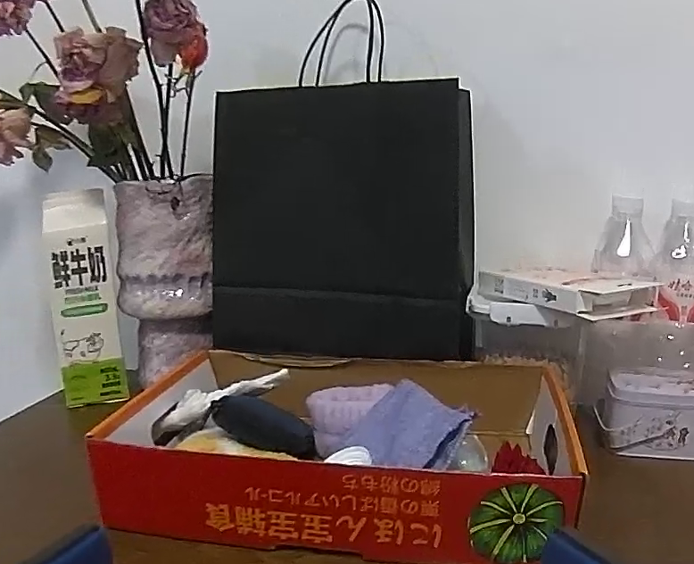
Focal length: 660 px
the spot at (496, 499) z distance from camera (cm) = 36.4
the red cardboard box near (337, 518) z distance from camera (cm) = 38.6
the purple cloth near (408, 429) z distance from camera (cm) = 45.2
